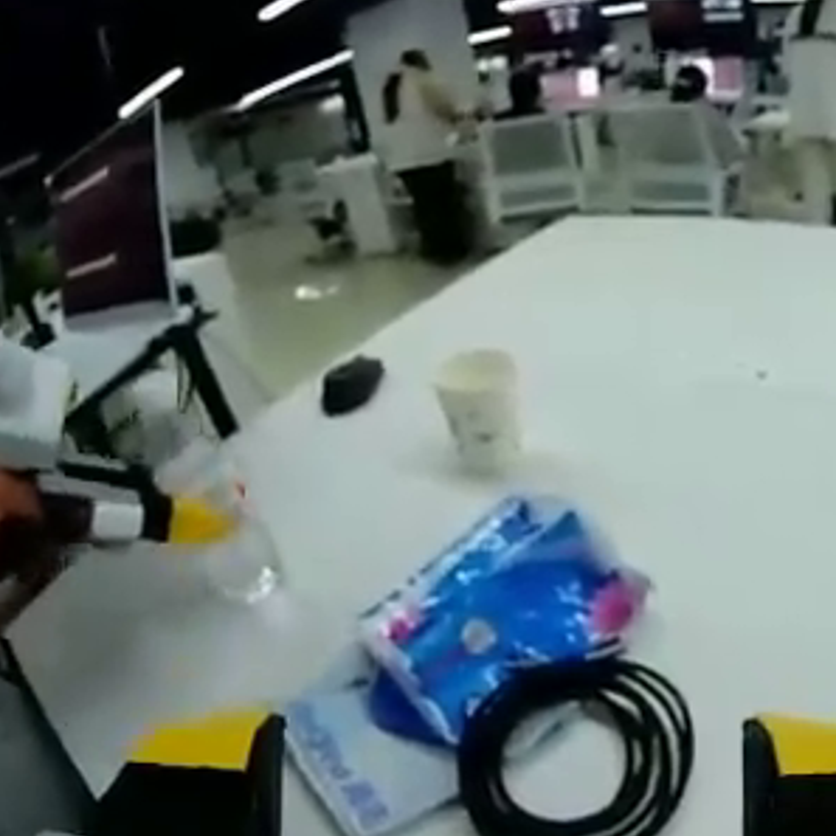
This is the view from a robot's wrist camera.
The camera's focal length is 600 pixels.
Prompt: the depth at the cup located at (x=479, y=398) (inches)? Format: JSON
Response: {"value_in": 17}

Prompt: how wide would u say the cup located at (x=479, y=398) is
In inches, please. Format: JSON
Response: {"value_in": 2}

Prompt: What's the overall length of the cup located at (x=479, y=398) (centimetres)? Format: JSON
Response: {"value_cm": 10}

